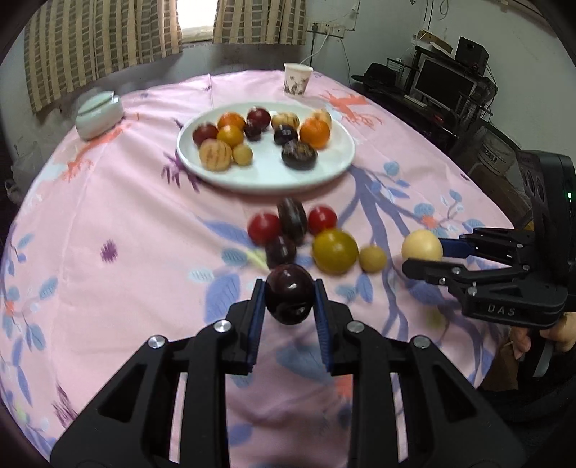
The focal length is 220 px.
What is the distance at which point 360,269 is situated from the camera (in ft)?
0.667

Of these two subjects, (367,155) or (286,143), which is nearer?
(286,143)

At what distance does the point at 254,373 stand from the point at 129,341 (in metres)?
0.110

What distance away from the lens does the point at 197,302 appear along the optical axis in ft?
0.548

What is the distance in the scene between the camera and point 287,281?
108 mm

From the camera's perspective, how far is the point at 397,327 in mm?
164

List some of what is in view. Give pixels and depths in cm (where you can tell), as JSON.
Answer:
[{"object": "olive-green fruit", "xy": [334, 251], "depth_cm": 17.9}, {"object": "dark purple plum", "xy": [288, 293], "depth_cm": 10.7}, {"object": "small yellow fruit", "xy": [372, 257], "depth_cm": 18.9}, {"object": "monitor", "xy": [446, 84], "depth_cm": 90.9}, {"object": "pale green lidded jar", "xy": [98, 114]}, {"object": "paper cup", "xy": [296, 79], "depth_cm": 43.9}]

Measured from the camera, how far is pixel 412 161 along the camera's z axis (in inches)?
13.12

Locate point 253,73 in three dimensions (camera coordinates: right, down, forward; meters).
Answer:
(-0.113, -0.508, 0.592)

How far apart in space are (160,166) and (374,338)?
31.3 cm

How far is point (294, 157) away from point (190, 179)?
0.429 feet

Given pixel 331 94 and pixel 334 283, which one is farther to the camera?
pixel 331 94

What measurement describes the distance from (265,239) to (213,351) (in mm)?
140

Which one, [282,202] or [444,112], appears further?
[444,112]

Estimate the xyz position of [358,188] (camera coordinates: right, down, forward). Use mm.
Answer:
(93, -53, 278)

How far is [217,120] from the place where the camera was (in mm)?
327

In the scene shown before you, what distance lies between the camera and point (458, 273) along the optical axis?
118 millimetres

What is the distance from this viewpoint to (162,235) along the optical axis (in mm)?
204
